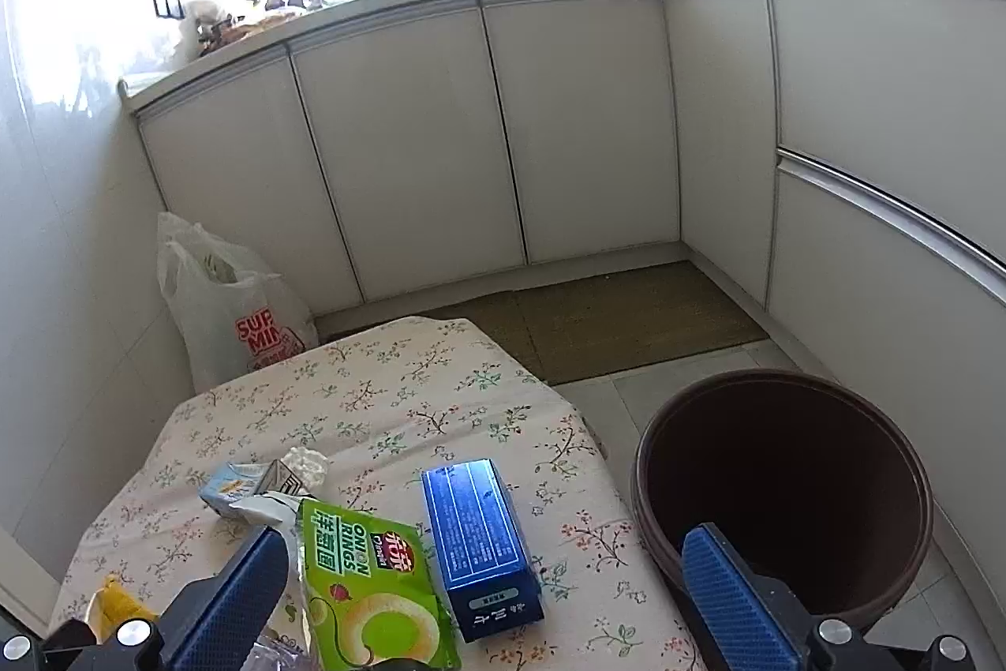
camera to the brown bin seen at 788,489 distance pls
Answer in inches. 17.8 in
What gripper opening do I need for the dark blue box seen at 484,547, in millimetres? 59 mm
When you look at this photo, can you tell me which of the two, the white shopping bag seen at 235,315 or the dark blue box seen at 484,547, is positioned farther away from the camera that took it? The white shopping bag
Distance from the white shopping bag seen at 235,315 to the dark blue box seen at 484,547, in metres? 0.816 m
